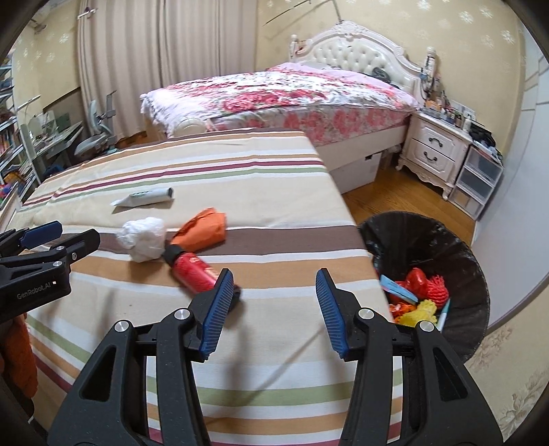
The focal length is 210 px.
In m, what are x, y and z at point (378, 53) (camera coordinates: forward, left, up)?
(1.396, -1.019, 1.648)

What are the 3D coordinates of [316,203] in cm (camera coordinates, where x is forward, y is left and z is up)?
(22.2, -4.4, 1.9)

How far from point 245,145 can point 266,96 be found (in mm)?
471

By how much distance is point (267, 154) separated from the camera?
30.3cm

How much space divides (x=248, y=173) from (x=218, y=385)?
0.23 metres

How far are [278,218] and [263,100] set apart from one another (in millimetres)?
612

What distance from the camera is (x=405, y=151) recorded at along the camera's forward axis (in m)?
1.44

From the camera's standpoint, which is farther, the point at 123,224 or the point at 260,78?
the point at 260,78

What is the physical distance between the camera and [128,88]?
1.74 metres

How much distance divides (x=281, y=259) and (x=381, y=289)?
8.6 centimetres

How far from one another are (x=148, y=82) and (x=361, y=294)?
297.8cm

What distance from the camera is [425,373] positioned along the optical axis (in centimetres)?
4.1

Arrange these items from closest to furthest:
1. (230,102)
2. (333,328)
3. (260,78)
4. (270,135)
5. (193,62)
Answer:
(333,328) < (270,135) < (230,102) < (260,78) < (193,62)

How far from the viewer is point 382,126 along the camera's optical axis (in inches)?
43.33

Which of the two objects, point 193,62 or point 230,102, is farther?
point 193,62

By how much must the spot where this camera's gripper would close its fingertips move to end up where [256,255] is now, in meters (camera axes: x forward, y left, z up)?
(0.046, 0.017, 0.008)

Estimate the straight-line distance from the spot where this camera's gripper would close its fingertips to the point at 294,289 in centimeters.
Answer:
3.0

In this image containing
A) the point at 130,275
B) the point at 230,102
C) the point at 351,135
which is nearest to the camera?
the point at 130,275

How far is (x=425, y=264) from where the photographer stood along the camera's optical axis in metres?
0.32

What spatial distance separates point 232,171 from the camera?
271 mm

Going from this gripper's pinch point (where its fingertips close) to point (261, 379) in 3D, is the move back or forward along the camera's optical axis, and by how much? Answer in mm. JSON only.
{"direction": "back", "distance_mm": 25}

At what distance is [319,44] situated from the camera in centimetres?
184.5

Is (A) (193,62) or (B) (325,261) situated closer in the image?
(B) (325,261)

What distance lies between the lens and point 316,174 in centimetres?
26.2

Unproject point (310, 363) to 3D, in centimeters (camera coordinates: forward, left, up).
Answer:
(11.1, -2.3, -9.1)

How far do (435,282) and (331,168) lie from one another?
0.85 meters

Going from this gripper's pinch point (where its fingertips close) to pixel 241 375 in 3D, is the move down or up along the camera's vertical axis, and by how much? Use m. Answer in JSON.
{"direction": "down", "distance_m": 0.060}
